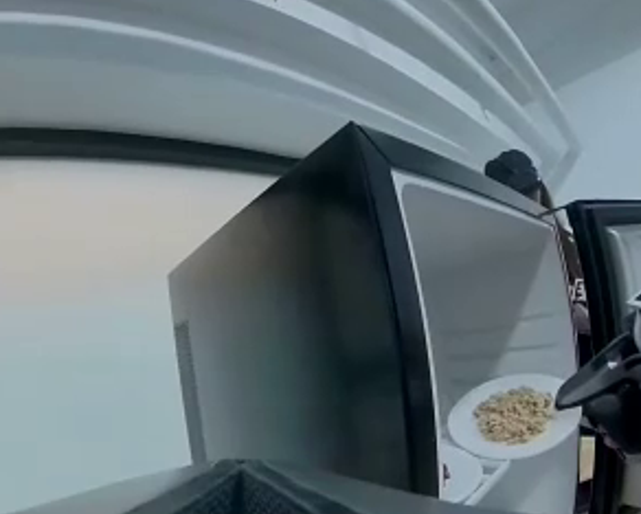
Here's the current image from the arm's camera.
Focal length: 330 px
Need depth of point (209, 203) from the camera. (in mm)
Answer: 1017
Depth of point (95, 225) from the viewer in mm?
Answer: 764
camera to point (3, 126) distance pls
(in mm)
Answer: 611
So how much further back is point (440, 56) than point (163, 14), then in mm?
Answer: 447
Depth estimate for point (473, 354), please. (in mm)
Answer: 497
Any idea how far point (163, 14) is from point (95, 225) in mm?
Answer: 605
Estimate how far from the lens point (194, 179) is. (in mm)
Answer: 1005
